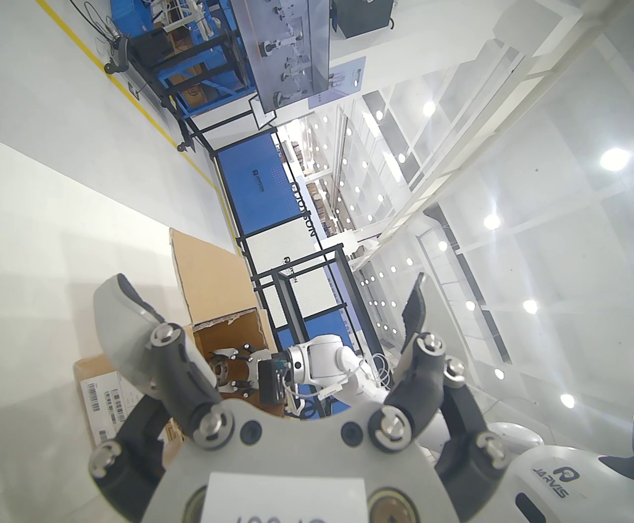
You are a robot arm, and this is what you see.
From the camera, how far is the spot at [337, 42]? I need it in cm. 303.3 cm.
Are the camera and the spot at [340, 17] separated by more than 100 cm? Yes.
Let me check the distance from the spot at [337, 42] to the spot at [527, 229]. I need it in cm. 437.0 cm.
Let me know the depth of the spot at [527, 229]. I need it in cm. 402.9 cm.
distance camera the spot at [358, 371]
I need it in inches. 19.4 in.
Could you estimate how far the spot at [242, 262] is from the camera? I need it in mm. 549 mm.
